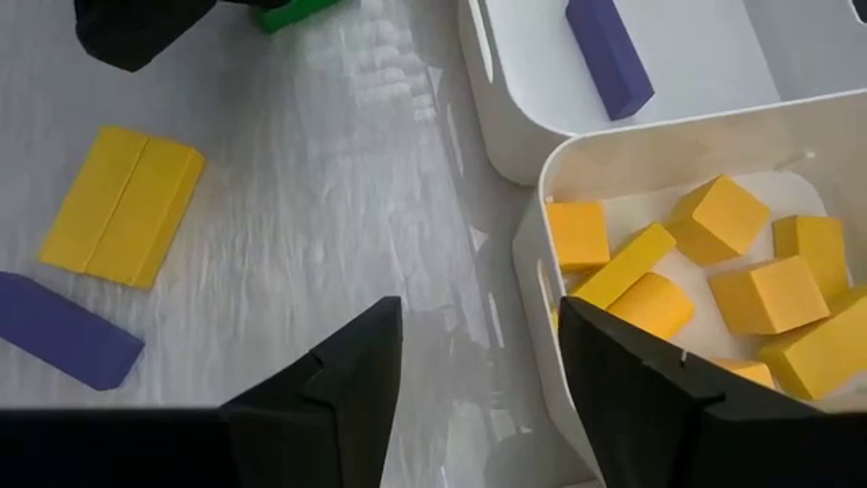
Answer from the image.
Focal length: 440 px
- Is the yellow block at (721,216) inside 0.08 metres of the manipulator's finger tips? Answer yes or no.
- No.
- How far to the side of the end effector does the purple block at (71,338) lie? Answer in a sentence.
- The arm's lateral step to align the jaws with the purple block at (71,338) is 18.3 centimetres left.
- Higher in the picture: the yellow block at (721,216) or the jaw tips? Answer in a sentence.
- The yellow block at (721,216) is higher in the picture.
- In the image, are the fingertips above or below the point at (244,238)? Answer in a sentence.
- In the image, the fingertips are below the point at (244,238).
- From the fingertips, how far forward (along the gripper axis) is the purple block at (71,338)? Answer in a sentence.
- Only counting the approach direction, the purple block at (71,338) is forward of the fingertip plane by 8.3 centimetres.
